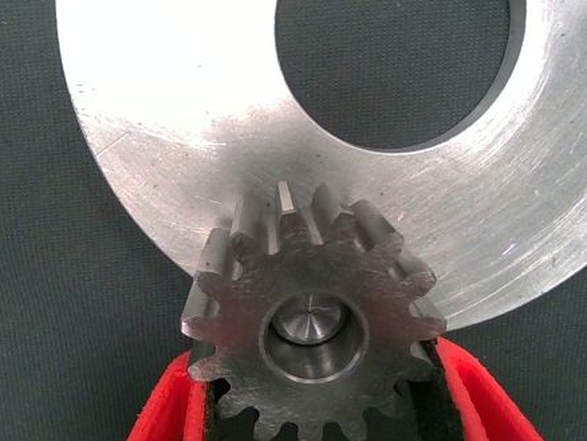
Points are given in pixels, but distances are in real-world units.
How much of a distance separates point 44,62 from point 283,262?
7.3 centimetres

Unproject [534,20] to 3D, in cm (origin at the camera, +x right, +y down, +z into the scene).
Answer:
(4.9, -4.1, 10.9)

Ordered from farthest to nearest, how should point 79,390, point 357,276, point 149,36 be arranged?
1. point 79,390
2. point 149,36
3. point 357,276

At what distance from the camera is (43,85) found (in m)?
0.109

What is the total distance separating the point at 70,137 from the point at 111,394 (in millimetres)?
65

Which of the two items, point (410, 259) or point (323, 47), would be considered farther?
point (323, 47)

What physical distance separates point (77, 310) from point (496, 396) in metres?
0.094

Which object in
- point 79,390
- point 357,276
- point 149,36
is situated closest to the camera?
point 357,276

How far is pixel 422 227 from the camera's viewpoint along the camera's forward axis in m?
0.117

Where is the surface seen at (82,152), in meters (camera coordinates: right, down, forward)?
(-0.047, -0.015, 0.113)

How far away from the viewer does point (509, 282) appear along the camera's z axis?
121 millimetres

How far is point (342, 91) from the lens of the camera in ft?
0.375

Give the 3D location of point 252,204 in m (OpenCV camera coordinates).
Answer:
(-0.008, -0.003, 0.102)

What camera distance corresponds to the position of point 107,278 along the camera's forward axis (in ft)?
0.394

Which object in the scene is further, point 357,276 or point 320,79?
point 320,79

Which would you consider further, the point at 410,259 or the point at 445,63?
the point at 445,63

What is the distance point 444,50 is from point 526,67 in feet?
0.056

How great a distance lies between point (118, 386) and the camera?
0.417 feet

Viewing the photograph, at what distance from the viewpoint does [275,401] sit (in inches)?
3.22

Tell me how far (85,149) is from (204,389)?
0.063 m

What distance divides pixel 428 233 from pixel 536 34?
4.7 cm

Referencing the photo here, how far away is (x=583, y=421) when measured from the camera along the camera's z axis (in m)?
0.140

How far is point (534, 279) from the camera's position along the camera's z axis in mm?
122
